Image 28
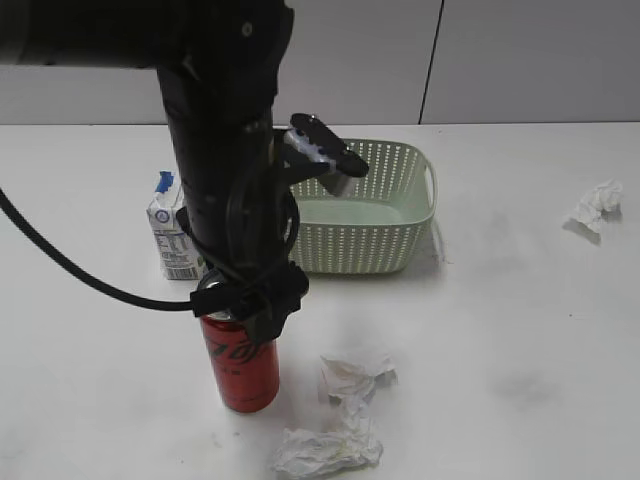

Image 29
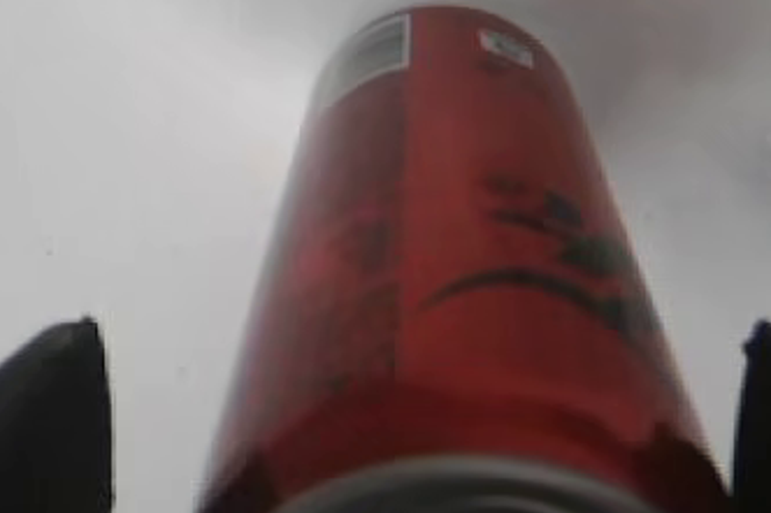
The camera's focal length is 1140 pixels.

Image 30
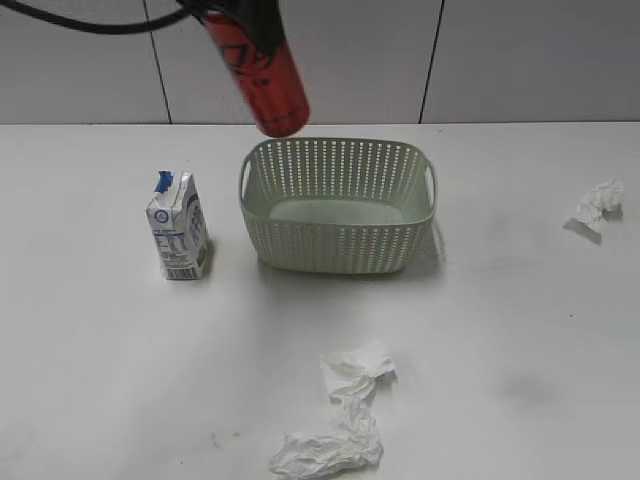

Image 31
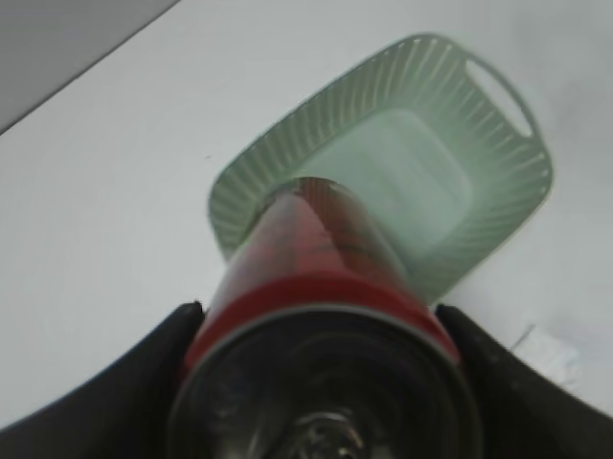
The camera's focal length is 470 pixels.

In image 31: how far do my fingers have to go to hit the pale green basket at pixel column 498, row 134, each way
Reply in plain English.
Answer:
Relative to the gripper's fingertips, the pale green basket at pixel column 498, row 134 is positioned 14.4 centimetres to the right, 0.4 centimetres up and 26.8 centimetres forward.
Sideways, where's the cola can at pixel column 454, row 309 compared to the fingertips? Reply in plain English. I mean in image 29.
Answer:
The lateral shift required before the jaws line up with the cola can at pixel column 454, row 309 is 0.3 centimetres to the right.
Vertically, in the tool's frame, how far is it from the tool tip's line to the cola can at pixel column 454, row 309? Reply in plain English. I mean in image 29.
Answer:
Aligning the fingers with the cola can at pixel column 454, row 309, as seen in the wrist camera, takes a vertical move of 1.6 centimetres up.
